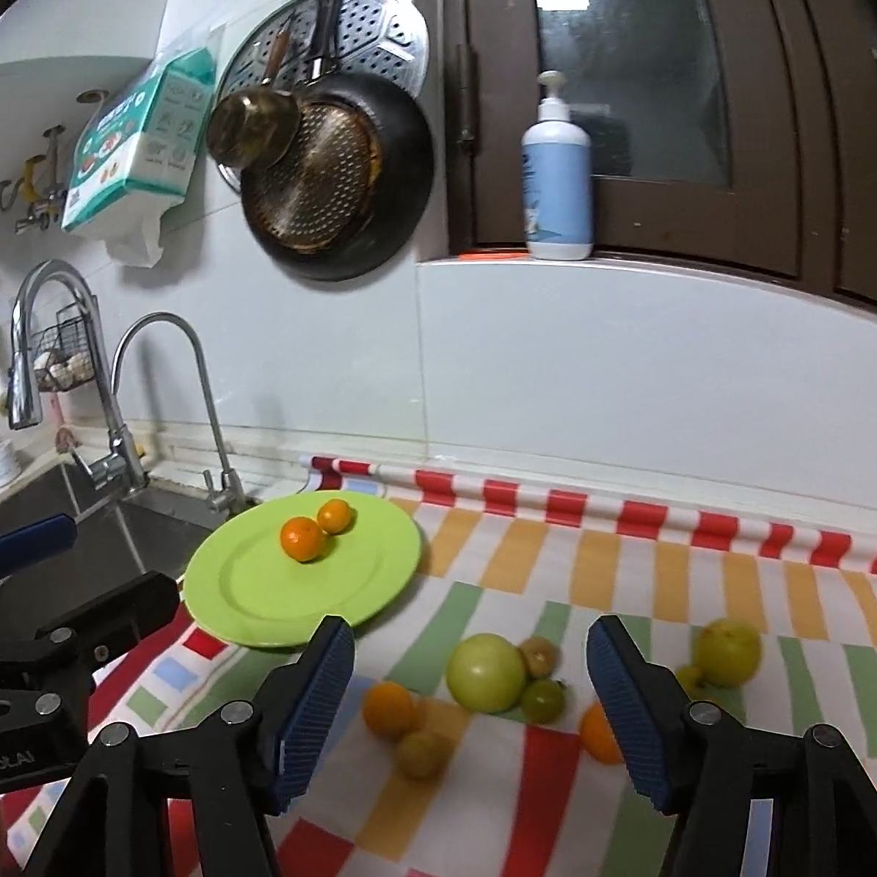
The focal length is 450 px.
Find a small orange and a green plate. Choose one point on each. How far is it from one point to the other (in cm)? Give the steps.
Small orange: at (302, 540), depth ≈ 37.5 cm
Green plate: at (245, 590), depth ≈ 35.6 cm
Offset across the image ≈ 6.7 cm
Depth offset = 37.5 - 35.6 = 1.9 cm
Straight-line distance = √(offset across the image² + depth offset²) = √(6.7² + 1.9²) = 7.0 cm
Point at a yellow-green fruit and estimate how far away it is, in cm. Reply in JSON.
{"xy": [726, 649], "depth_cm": 24.1}
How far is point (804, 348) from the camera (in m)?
0.30
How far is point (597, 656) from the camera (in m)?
0.11
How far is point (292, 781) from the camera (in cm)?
6.7
